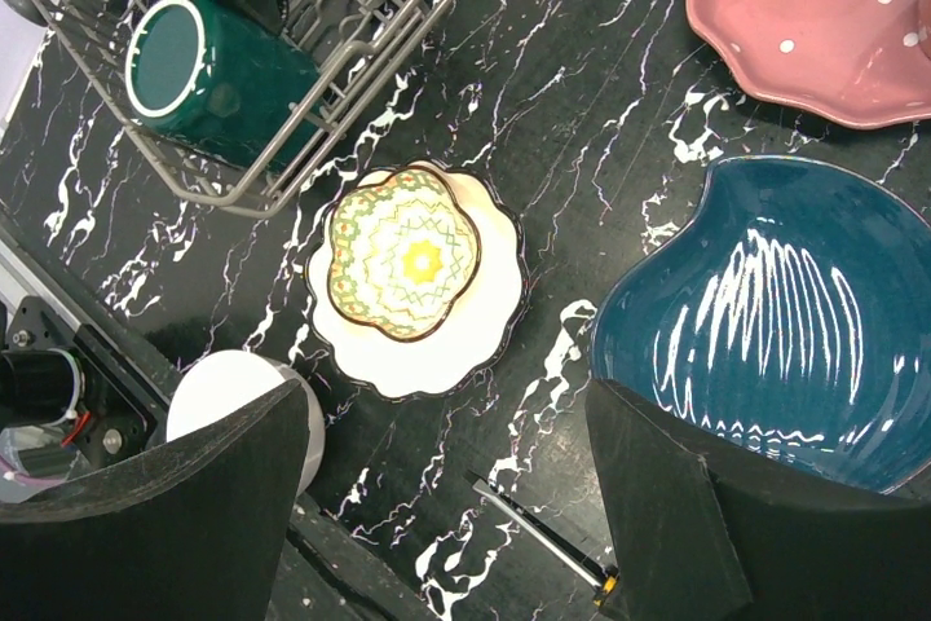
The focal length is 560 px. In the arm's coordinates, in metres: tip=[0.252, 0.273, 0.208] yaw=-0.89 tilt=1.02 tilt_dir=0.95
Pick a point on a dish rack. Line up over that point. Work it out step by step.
Dish rack: pixel (357, 35)
Where the gripper would land: (569, 375)
Offset right in the image: about -0.136 m
Offset up in the image: about 0.232 m
Image right, in the arm's axes = (cos(yaw), sin(yaw)) = (cos(-0.89), sin(-0.89)) = (0.629, -0.777)
Image up, in the arm's axes = (-sin(yaw), cos(yaw)) = (0.777, 0.629)
Move = offset right * image right + offset up * image up = -0.136 * (0.629, -0.777) + 0.232 * (0.777, 0.629) = (0.095, 0.252) m
New position = tip + move = (0.252, 0.273) + (0.095, 0.252) = (0.347, 0.525) m
Distance to move = sqrt(0.095^2 + 0.252^2) = 0.269 m
Lined up to begin with (within 0.02 m)? 0.269 >= 0.02, so no
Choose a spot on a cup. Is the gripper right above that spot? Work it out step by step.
Cup: pixel (216, 76)
Where the gripper would land: (569, 375)
Offset right in the image: about -0.172 m
Offset up in the image: about 0.166 m
Image right, in the arm's axes = (cos(yaw), sin(yaw)) = (cos(-0.89), sin(-0.89)) = (0.629, -0.777)
Image up, in the arm's axes = (-sin(yaw), cos(yaw)) = (0.777, 0.629)
Move = offset right * image right + offset up * image up = -0.172 * (0.629, -0.777) + 0.166 * (0.777, 0.629) = (0.021, 0.238) m
New position = tip + move = (0.252, 0.273) + (0.021, 0.238) = (0.273, 0.511) m
Distance to move = sqrt(0.021^2 + 0.238^2) = 0.239 m
Lined up (within 0.02 m)? 0.239 >= 0.02, so no
